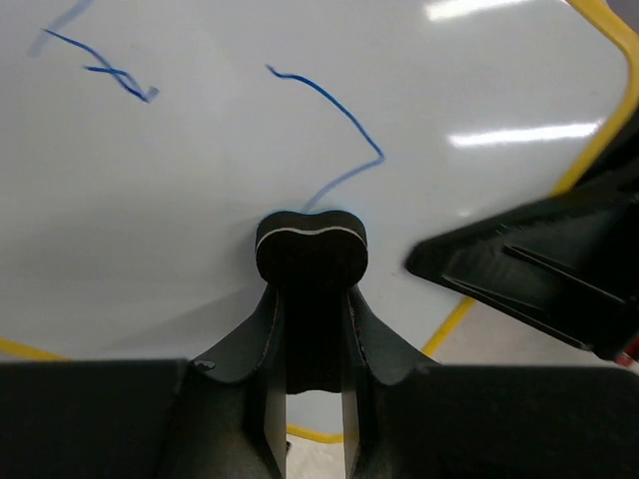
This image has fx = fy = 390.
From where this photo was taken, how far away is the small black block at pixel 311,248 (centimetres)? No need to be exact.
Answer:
13 centimetres.
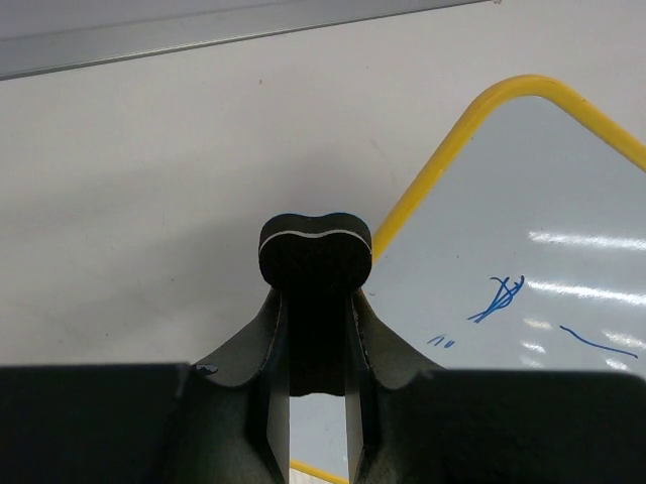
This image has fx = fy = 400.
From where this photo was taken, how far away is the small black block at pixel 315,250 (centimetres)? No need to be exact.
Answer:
13 centimetres.
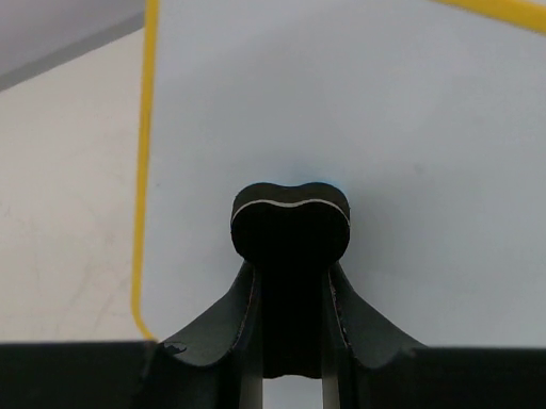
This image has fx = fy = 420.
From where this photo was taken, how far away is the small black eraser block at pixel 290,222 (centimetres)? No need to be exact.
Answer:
13 centimetres.
